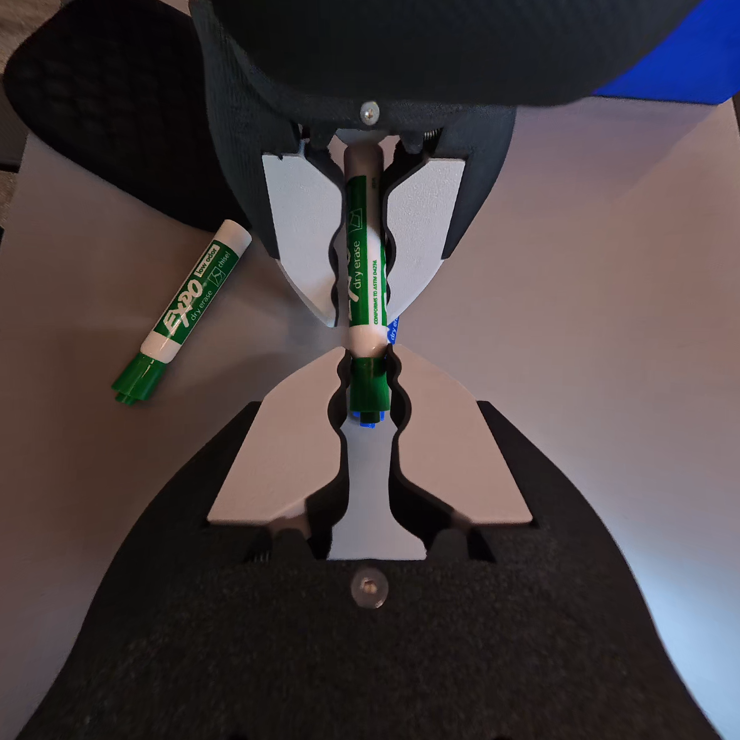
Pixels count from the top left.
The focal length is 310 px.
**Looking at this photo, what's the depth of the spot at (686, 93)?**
26.6 centimetres

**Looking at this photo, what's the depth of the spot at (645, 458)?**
21.3 centimetres

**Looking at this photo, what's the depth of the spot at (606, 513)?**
20.3 centimetres

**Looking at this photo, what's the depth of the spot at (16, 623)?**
15.6 centimetres

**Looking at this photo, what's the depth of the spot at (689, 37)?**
22.1 centimetres

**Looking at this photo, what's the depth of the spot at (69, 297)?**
18.6 centimetres

